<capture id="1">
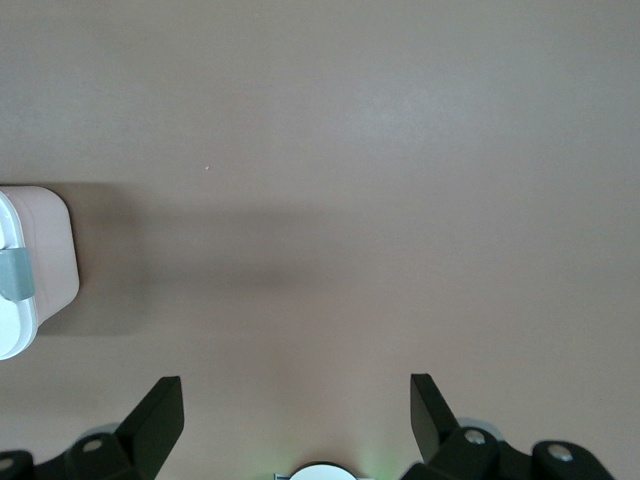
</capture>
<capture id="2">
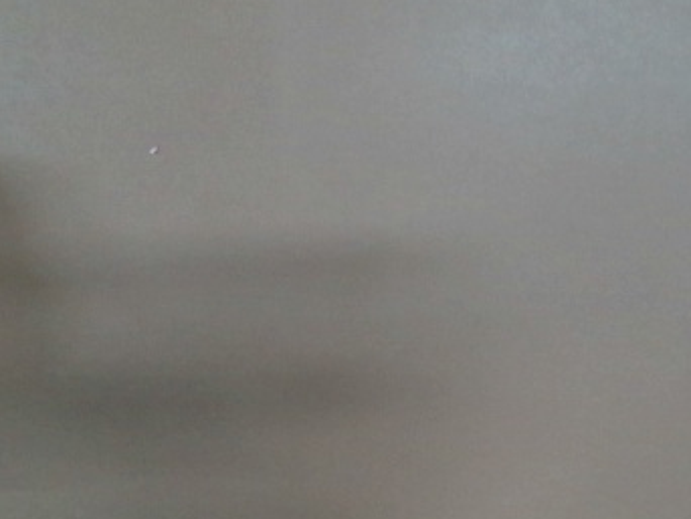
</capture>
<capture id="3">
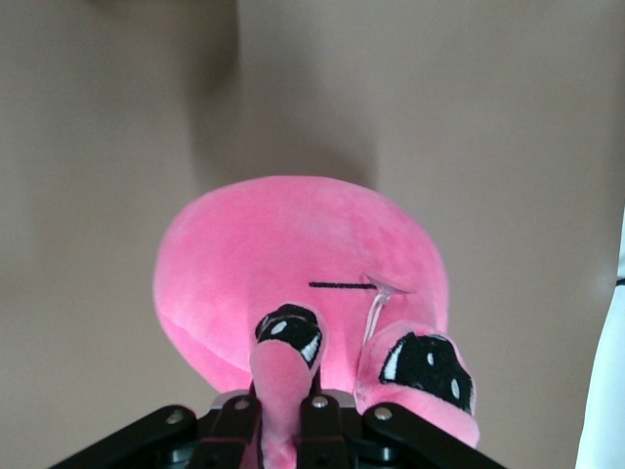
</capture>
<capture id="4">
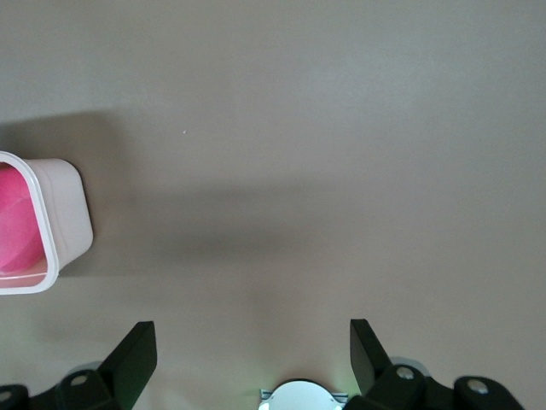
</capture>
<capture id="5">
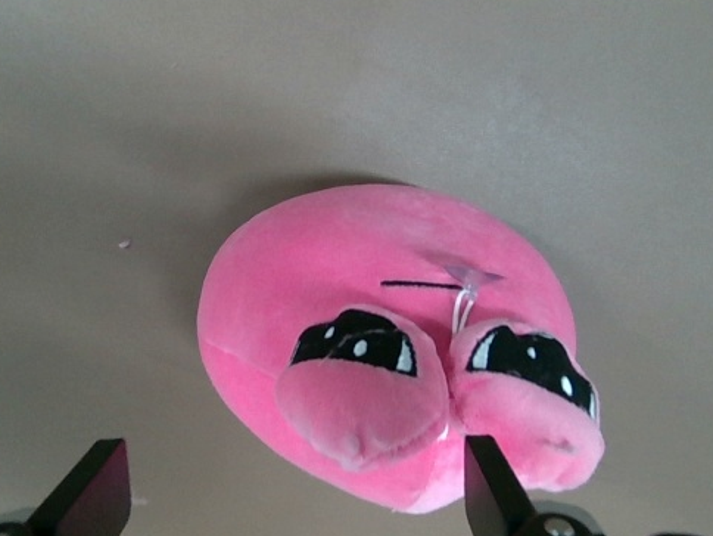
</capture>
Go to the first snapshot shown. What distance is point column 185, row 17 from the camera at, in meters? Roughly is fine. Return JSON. {"value_m": 0.54}
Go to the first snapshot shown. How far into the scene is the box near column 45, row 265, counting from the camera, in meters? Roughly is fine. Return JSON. {"value_m": 0.53}
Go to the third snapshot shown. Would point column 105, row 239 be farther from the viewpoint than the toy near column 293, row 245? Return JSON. {"value": true}
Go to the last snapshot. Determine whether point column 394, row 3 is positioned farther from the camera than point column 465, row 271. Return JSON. {"value": true}
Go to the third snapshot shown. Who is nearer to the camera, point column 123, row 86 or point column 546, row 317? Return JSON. {"value": "point column 123, row 86"}
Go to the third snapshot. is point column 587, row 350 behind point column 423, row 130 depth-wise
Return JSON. {"value": true}
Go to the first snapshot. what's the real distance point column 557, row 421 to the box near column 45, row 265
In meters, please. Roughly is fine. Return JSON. {"value_m": 0.84}
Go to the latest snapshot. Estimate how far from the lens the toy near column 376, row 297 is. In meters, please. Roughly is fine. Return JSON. {"value_m": 0.22}
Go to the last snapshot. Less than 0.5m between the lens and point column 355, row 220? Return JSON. {"value": true}
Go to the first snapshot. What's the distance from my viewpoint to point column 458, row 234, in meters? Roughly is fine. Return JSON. {"value_m": 0.60}
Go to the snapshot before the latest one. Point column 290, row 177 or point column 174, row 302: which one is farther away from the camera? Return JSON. {"value": "point column 174, row 302"}
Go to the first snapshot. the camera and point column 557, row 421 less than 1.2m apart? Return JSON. {"value": true}
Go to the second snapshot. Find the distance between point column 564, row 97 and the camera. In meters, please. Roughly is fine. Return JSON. {"value_m": 0.57}
